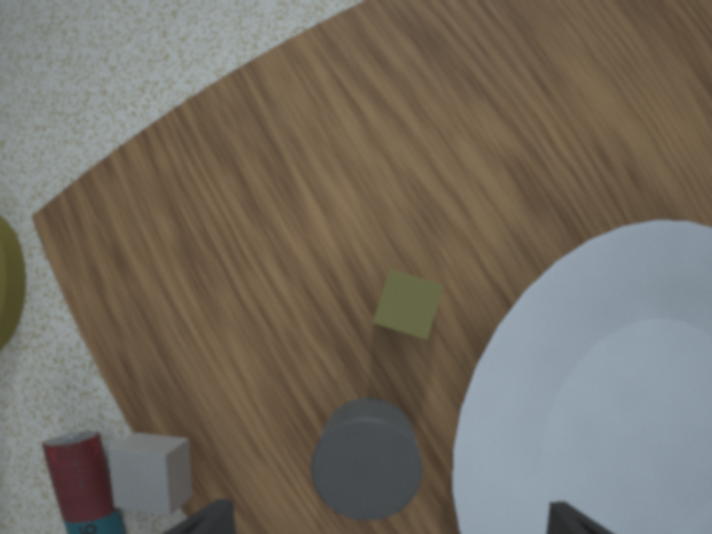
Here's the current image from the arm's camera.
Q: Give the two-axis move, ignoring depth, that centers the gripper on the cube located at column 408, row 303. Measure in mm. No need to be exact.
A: 7 right and 56 up
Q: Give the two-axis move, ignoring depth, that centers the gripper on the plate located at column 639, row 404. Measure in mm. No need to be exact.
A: 126 right and 3 up
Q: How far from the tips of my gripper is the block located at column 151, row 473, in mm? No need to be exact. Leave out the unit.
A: 132
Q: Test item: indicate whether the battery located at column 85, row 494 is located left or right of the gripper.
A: left
